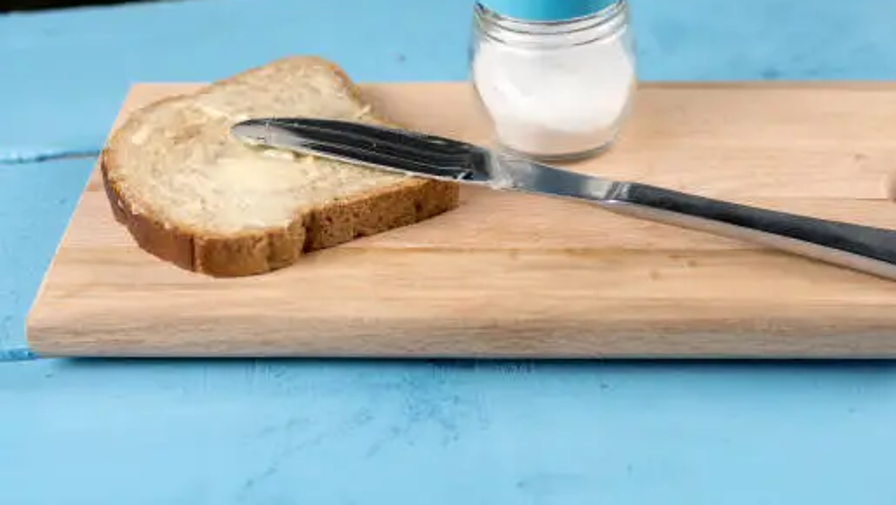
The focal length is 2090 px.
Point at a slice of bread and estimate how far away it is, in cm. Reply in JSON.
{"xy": [254, 185], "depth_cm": 59.3}
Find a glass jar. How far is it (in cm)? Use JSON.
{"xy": [550, 28], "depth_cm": 59.9}
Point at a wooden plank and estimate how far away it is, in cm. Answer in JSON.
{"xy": [573, 251], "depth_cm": 57.8}
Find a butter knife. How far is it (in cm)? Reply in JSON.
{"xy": [644, 201], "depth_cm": 58.3}
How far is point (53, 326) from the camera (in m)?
0.56
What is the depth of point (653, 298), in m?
0.56
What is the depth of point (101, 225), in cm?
59.3
